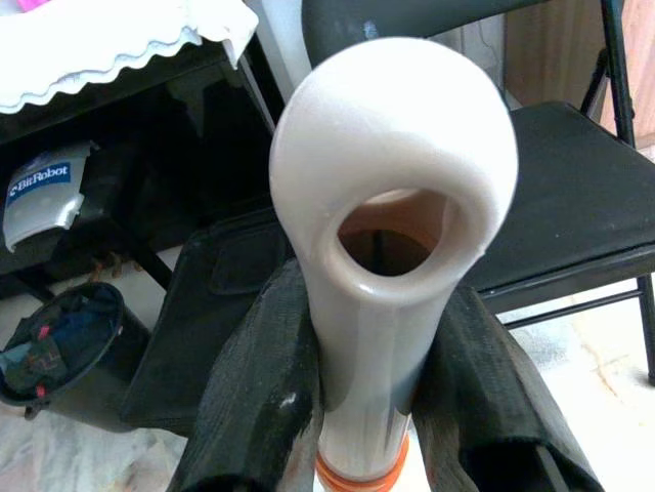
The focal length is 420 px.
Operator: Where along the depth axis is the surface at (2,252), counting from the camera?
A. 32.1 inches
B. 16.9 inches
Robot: A
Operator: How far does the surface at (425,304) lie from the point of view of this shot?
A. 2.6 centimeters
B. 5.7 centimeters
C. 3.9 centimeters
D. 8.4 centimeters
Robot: B
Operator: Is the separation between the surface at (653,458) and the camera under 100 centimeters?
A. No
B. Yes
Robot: B
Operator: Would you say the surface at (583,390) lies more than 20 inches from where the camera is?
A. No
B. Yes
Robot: B
